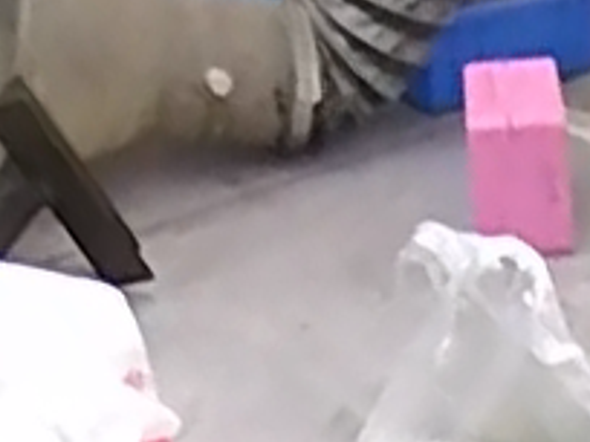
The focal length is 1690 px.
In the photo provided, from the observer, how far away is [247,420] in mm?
856

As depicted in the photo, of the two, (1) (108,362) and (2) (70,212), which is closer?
(1) (108,362)

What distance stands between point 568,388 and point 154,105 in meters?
0.520

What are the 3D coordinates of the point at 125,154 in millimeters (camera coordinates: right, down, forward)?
(-109, -43, 1118)

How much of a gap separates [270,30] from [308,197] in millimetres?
114

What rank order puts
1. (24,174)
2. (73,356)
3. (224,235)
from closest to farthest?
(73,356), (24,174), (224,235)

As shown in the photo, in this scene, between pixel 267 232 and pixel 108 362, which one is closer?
pixel 108 362

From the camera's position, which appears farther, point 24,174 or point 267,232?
point 267,232

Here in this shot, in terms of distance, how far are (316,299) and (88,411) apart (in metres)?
0.331

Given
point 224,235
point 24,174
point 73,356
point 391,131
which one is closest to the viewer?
point 73,356

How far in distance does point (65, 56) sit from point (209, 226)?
5.65 inches

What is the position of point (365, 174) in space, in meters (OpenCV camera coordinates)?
(0.048, -0.031, 1.141)

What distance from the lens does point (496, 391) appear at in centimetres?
64.3

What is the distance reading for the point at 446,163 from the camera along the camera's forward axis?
115.3 cm

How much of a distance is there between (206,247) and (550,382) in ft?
1.507

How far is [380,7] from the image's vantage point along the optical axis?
1093mm

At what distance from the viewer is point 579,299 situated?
94.8 centimetres

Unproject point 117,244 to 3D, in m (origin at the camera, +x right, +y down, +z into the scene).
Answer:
(-0.104, 0.014, 1.011)

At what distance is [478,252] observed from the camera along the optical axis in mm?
694

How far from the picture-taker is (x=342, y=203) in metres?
1.103

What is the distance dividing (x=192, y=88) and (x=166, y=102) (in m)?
0.019

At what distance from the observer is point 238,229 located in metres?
1.085

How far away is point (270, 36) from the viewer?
112.3cm
